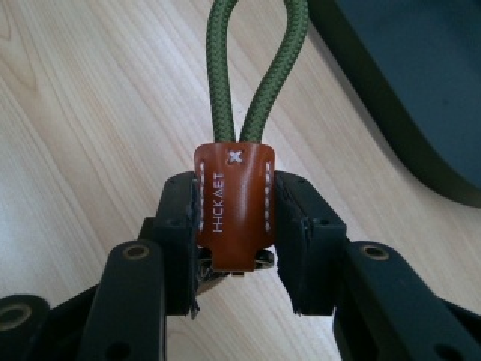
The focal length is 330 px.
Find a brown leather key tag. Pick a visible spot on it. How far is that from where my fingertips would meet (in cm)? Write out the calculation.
Where the fingertips would meet: pixel (232, 199), depth ≈ 11.2 cm
Brown leather key tag: pixel (232, 164), depth ≈ 9.4 cm
Forward = object depth − fingertip depth = 9.4 − 11.2 = -1.8 cm
Right of the fingertips ≈ -0.2 cm
Down from the fingertips ≈ -1.1 cm
Total distance = √(forward² + right² + down²) = √((-1.8)² + (-0.2)² + (-1.1)²) = 2.1 cm
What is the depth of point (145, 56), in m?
0.21
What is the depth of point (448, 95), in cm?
21.9
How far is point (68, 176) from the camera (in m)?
0.20
